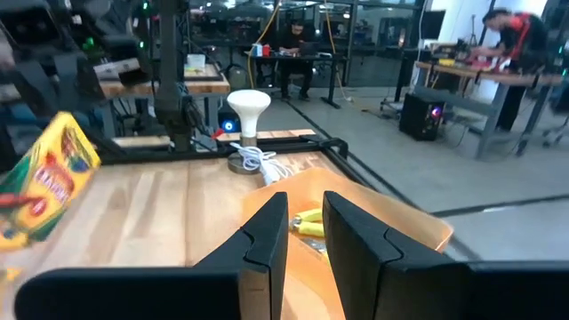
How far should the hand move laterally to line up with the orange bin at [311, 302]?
Something like 2.4 centimetres right.
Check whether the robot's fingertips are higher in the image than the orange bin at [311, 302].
Yes.
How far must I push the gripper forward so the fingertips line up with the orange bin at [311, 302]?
Looks like 17.1 centimetres.
